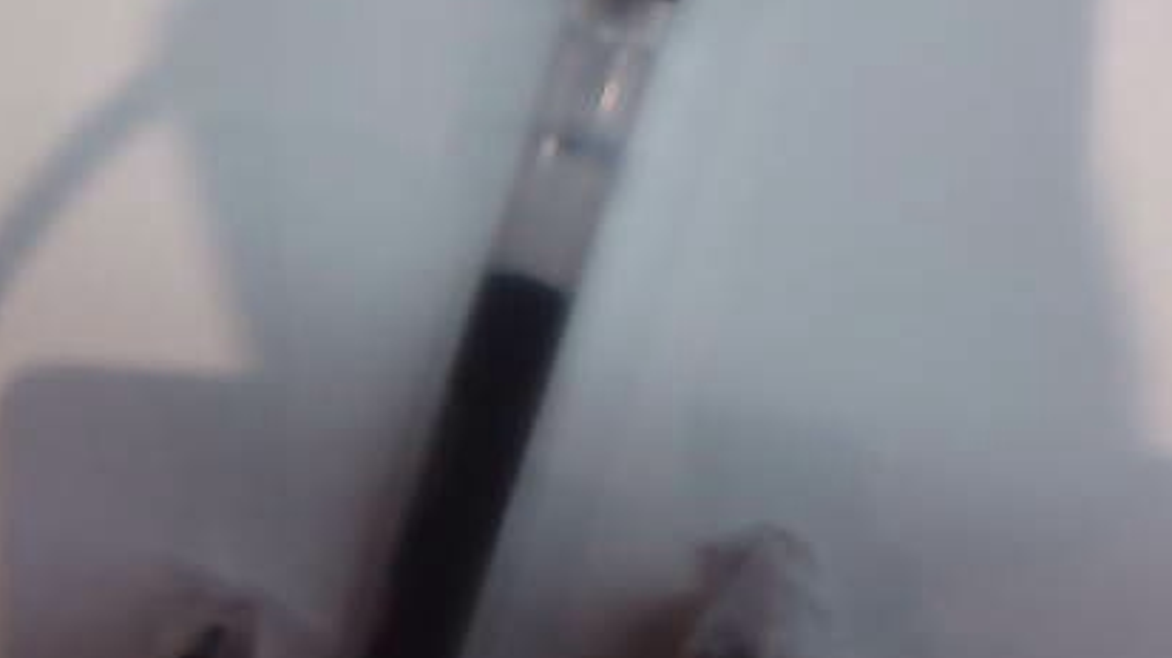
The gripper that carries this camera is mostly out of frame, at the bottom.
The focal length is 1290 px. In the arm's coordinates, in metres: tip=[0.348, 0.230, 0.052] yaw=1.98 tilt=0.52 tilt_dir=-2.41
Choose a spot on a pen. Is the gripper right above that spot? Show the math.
Pen: pixel (529, 330)
Going straight down, the gripper lands at: (502, 616)
Error right in the image ≈ 0.001 m
Error up in the image ≈ 0.022 m
Image right, in the arm's axes = (cos(yaw), sin(yaw)) = (cos(1.98), sin(1.98)) = (-0.398, 0.917)
Image up, in the arm's axes = (-sin(yaw), cos(yaw)) = (-0.917, -0.398)
Move = error right * image right + error up * image up = 0.001 * (-0.398, 0.917) + 0.022 * (-0.917, -0.398) = (-0.021, -0.008) m
Goal = tip + move = (0.348, 0.230) + (-0.021, -0.008) = (0.327, 0.222) m
Length of the move = sqrt((-0.021)^2 + (-0.008)^2) = 0.022 m
Lined up (within 0.02 m)? 0.022 >= 0.02, so no
